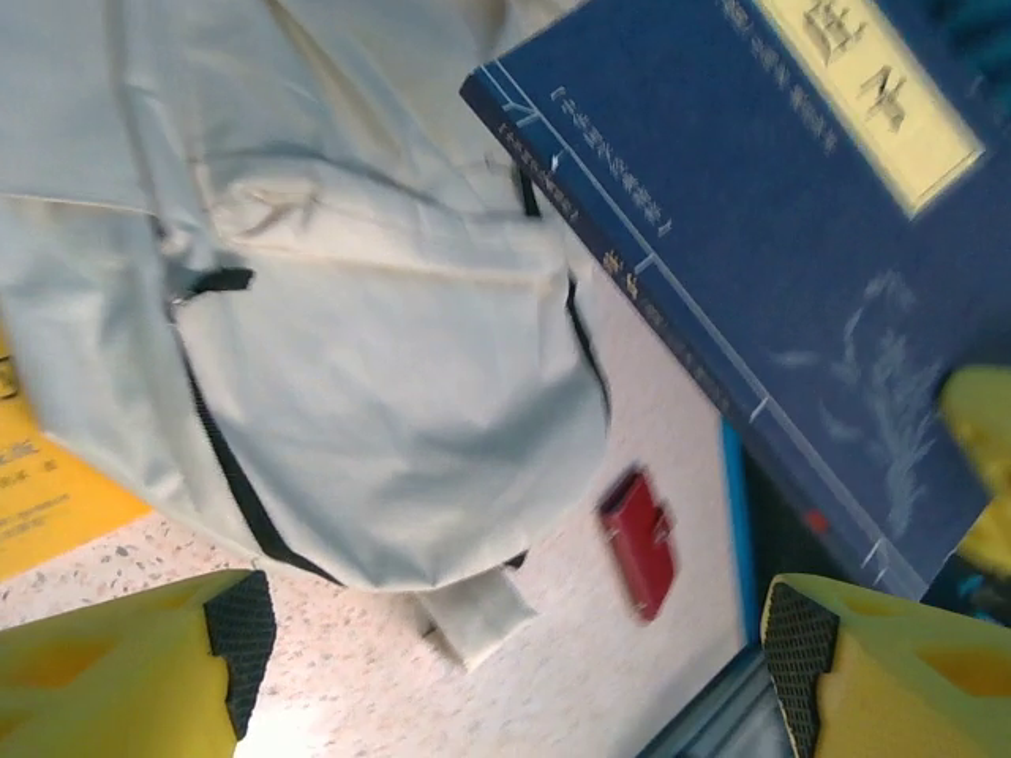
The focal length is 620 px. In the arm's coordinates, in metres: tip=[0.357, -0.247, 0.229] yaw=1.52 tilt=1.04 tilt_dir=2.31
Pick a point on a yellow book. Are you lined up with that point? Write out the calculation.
Yellow book: at (57, 504)
Where the gripper would land, going straight down: (92, 537)
Error right in the picture ≈ -0.012 m
Error up in the picture ≈ 0.011 m
Picture right, in the arm's axes = (cos(yaw), sin(yaw)) = (cos(1.52), sin(1.52)) = (0.051, 0.999)
Picture up, in the arm's axes = (-sin(yaw), cos(yaw)) = (-0.999, 0.051)
Move = error right × picture right + error up × picture up = -0.012 × (0.051, 0.999) + 0.011 × (-0.999, 0.051) = (-0.012, -0.011) m
New position = tip + move = (0.357, -0.247) + (-0.012, -0.011) = (0.345, -0.258) m
Distance to move = √((-0.012)² + (-0.011)²) = 0.016 m
Lined up (within 0.02 m)? 0.016 < 0.02, so yes
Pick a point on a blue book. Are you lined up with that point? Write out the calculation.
Blue book: at (781, 169)
Where the gripper would land, going straight down: (92, 537)
Error right in the picture ≈ 0.096 m
Error up in the picture ≈ 0.107 m
Picture right, in the arm's axes = (cos(yaw), sin(yaw)) = (cos(1.52), sin(1.52)) = (0.051, 0.999)
Picture up, in the arm's axes = (-sin(yaw), cos(yaw)) = (-0.999, 0.051)
Move = error right × picture right + error up × picture up = 0.096 × (0.051, 0.999) + 0.107 × (-0.999, 0.051) = (-0.102, 0.101) m
New position = tip + move = (0.357, -0.247) + (-0.102, 0.101) = (0.255, -0.146) m
Distance to move = √((-0.102)² + 0.101²) = 0.144 m
Lined up (within 0.02 m)? 0.144 ≥ 0.02, so no
